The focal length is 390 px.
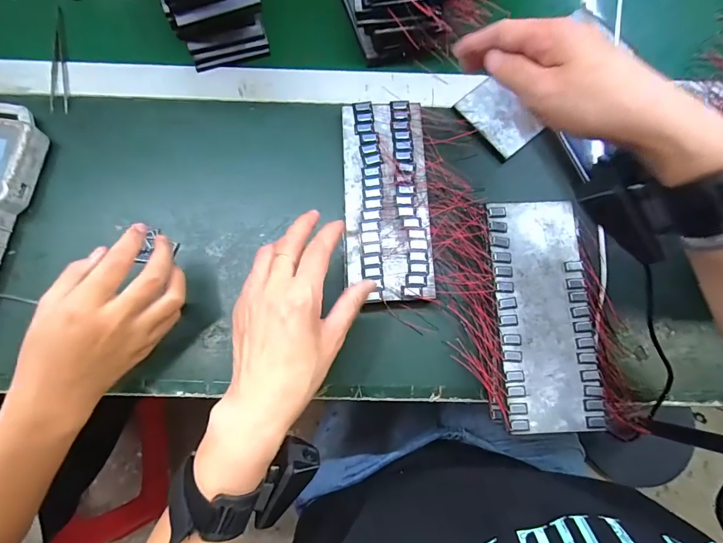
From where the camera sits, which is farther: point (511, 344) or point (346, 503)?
point (346, 503)

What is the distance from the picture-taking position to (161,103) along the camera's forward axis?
41.1 cm

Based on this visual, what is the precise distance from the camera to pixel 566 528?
23.4 cm

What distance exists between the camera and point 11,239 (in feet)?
1.226

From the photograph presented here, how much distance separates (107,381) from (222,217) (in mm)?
174

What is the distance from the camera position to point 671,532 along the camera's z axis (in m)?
0.230

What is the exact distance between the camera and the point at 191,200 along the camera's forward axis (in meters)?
0.392

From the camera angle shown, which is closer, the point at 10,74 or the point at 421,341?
the point at 421,341

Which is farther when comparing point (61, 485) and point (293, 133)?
point (61, 485)

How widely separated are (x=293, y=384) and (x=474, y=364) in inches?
6.54

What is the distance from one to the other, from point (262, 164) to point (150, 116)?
0.423 ft

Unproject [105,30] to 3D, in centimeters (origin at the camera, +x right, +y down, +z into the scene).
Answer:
(-29.0, -27.3, 43.9)

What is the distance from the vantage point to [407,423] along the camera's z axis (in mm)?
512

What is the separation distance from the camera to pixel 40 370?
280 millimetres

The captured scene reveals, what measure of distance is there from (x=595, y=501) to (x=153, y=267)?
36.0cm

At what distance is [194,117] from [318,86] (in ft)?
0.444

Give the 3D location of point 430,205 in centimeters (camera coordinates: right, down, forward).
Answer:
(6.8, -6.5, 38.4)

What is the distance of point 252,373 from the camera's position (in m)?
0.262

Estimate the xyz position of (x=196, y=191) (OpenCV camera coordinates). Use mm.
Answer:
(-167, -81, 394)

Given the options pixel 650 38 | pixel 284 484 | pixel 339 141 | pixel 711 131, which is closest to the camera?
pixel 711 131

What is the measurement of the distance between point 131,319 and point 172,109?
0.778ft

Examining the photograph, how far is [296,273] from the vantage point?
0.278m

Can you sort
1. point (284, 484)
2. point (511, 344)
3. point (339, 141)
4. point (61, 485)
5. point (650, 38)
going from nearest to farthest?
1. point (284, 484)
2. point (511, 344)
3. point (339, 141)
4. point (650, 38)
5. point (61, 485)
